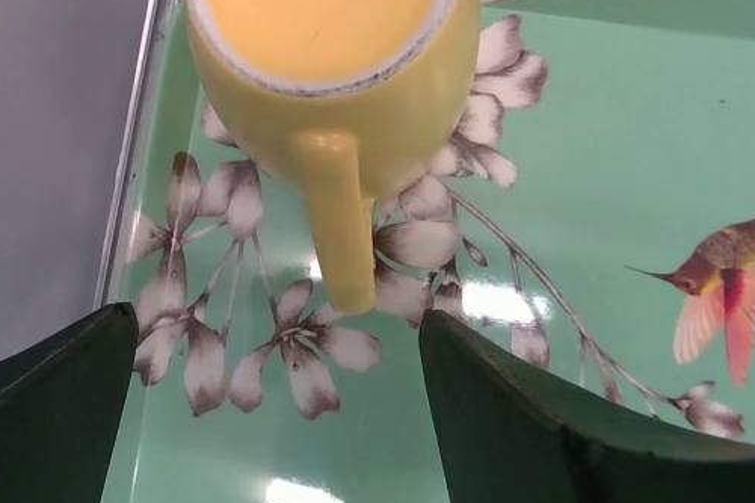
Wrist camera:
<question>Distance of the green flowered tray near (600, 109) from the gripper fingertips?</question>
<answer>approximately 0.144 m</answer>
<question>What's the remaining forward stroke to the yellow mug near (328, 18)?</question>
<answer>approximately 0.034 m</answer>
<question>For alignment with the yellow mug near (328, 18), would you move the gripper left or right?</question>
<answer>right</answer>
